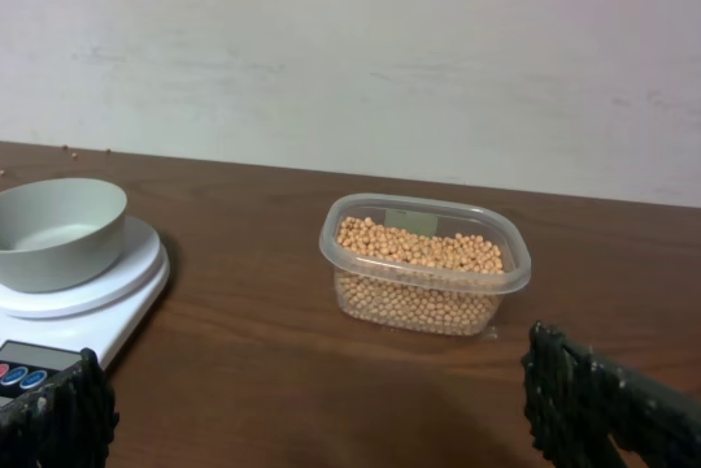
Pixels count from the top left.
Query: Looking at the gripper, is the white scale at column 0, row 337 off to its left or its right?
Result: Left.
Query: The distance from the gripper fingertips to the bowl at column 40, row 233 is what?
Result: 14.4 inches.
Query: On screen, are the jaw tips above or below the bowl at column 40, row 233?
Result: Below.
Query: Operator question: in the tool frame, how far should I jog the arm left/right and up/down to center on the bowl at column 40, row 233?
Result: 9.3 inches left, then 3.3 inches down.
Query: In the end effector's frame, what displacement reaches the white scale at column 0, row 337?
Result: 8.6 inches left, then 4.8 inches down, then 6.6 inches forward.
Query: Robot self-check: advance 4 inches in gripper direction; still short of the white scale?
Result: Yes.
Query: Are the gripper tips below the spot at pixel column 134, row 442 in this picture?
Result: No.
